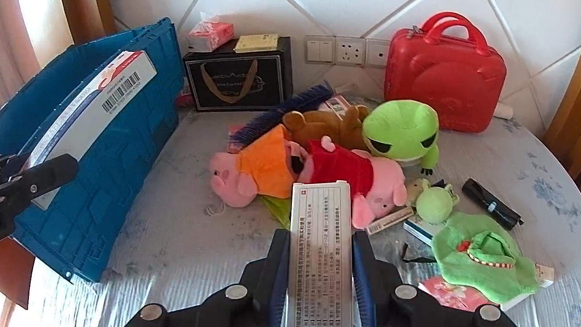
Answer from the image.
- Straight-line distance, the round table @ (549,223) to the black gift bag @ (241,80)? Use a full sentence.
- The Euclidean distance from the round table to the black gift bag measures 80.4 centimetres.
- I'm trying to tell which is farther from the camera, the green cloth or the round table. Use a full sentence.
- Between the green cloth and the round table, the one lying at greater depth is the round table.
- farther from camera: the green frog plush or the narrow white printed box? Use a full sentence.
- For the green frog plush versus the narrow white printed box, the deeper object is the green frog plush.
